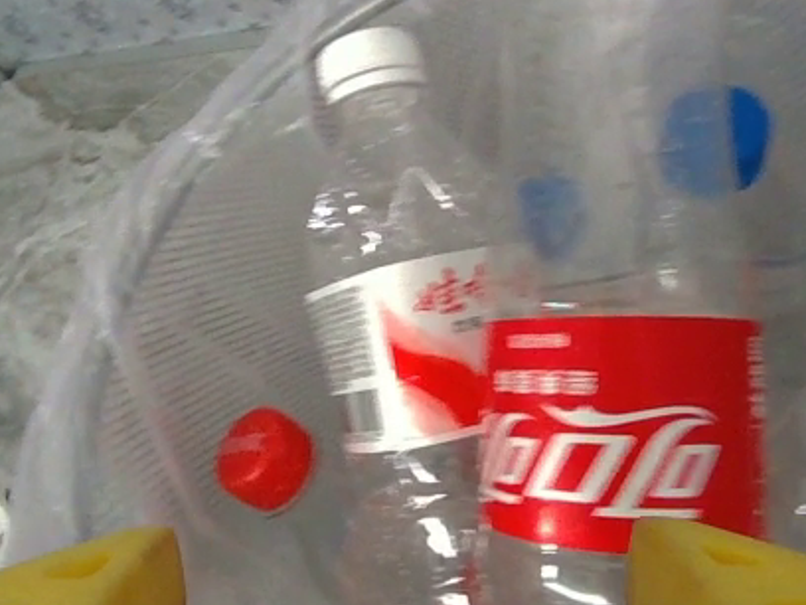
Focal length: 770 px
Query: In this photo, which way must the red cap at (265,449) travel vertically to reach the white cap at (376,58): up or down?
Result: up
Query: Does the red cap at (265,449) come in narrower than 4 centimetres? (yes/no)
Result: yes
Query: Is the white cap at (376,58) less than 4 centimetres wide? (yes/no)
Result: yes
